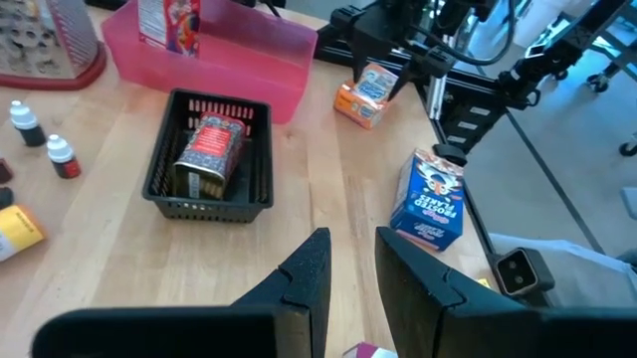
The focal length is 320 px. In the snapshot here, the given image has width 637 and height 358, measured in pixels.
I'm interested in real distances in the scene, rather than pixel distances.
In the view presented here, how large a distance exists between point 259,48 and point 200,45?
9.3cm

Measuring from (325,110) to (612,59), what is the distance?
4.228 meters

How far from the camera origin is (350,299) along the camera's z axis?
1.047 feet

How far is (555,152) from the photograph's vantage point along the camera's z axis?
237.7 cm

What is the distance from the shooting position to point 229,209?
30.0cm

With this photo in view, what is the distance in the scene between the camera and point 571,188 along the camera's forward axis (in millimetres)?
2122

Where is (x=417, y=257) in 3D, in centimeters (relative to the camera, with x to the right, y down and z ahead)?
(2.4, 1.9, 8.1)

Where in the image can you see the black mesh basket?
(210, 160)

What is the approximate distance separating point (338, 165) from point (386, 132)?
0.125 meters

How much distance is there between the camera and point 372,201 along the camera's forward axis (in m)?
0.411

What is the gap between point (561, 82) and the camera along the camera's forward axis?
3389mm

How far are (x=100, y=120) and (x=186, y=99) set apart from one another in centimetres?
10.5

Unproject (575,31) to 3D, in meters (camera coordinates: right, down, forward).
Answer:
(0.462, -0.275, 0.578)

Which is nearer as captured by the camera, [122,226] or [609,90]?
[122,226]

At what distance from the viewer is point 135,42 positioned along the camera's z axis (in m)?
0.377

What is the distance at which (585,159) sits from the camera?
2.431 meters

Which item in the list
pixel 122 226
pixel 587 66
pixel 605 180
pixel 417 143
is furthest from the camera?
pixel 587 66

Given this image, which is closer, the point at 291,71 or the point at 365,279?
the point at 365,279
